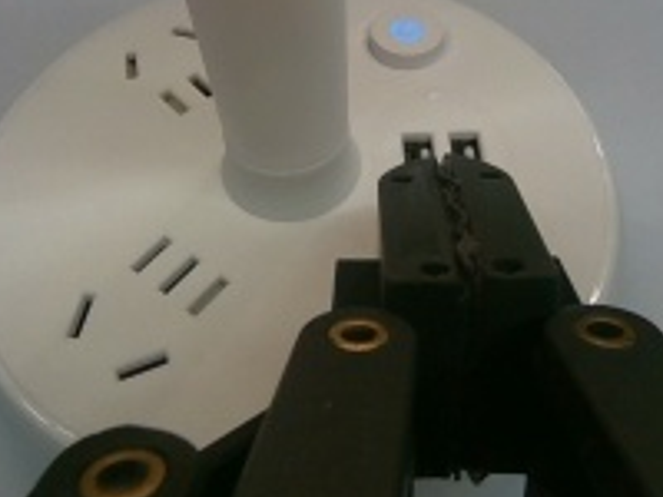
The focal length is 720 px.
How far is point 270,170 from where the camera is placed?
0.116m

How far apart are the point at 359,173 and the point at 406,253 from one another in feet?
0.150

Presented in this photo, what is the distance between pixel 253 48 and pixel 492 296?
0.046m

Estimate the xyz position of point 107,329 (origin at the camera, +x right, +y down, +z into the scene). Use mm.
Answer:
(-35, 12, 115)

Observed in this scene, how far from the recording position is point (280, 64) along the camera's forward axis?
0.097 meters

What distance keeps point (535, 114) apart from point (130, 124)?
77 millimetres

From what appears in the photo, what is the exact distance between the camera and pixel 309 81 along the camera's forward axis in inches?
4.00

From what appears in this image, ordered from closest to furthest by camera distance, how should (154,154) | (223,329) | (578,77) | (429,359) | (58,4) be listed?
(429,359), (223,329), (154,154), (578,77), (58,4)

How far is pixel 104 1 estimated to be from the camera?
0.662 feet

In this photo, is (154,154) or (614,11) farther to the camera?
(614,11)

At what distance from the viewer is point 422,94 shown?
0.138 metres

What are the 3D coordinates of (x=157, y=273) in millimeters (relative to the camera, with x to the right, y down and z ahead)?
(-28, 4, 120)

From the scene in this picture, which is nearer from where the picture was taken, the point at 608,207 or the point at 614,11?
the point at 608,207

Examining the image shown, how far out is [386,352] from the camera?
0.071m

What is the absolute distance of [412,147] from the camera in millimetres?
131

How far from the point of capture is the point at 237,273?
0.118 m

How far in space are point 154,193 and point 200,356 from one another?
3.3cm

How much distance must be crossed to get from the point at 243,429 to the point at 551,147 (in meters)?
0.084

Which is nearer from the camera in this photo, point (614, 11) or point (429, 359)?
point (429, 359)

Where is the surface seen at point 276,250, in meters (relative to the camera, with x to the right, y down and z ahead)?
(-0.009, 0.000, 0.120)

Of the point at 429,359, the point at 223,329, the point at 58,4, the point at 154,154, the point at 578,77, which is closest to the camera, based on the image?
the point at 429,359

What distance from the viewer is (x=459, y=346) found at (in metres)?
0.079
